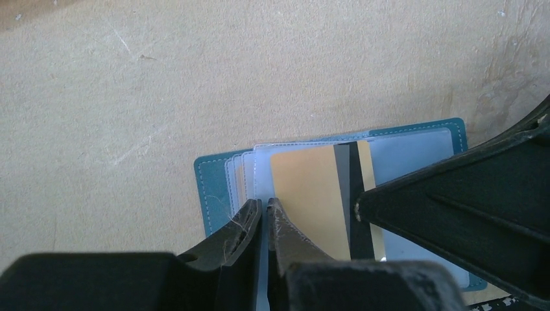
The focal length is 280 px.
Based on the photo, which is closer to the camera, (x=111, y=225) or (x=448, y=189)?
(x=448, y=189)

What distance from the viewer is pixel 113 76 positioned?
0.488ft

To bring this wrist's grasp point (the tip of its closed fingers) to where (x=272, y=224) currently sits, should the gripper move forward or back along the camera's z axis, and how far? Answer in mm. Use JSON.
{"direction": "back", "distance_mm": 44}

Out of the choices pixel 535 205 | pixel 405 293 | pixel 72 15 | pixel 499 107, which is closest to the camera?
pixel 405 293

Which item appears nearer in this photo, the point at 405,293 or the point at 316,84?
the point at 405,293

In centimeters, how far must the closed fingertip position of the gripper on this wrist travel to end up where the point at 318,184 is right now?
3.1

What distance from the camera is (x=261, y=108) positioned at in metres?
0.157

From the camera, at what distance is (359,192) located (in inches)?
5.86

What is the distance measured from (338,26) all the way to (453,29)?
0.229 ft

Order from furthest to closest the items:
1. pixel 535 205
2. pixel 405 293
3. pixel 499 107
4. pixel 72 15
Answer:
pixel 499 107
pixel 72 15
pixel 535 205
pixel 405 293

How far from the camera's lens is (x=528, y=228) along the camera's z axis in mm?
105

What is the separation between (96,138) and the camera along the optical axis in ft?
0.491

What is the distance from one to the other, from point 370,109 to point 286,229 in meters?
0.098

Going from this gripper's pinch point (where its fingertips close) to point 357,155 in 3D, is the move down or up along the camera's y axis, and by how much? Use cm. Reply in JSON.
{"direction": "up", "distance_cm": 2.7}

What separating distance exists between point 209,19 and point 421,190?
0.139 meters

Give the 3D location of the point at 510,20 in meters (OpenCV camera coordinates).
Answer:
(0.140, -0.083, 0.167)

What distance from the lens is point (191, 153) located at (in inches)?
6.10

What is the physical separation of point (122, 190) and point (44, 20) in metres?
0.097

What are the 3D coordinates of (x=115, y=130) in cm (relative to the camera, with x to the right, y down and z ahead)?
(-8.9, -1.5, 15.0)

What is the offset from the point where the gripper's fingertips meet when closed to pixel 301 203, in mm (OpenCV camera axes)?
(20, 0, 2)

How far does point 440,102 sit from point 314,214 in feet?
0.334

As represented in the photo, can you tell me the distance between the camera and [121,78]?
0.149 meters

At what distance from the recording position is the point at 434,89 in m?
0.165

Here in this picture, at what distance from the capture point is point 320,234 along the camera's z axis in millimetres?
151

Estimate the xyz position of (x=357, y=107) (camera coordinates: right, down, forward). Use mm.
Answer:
(45, -29, 162)

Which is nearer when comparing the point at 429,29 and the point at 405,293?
the point at 405,293
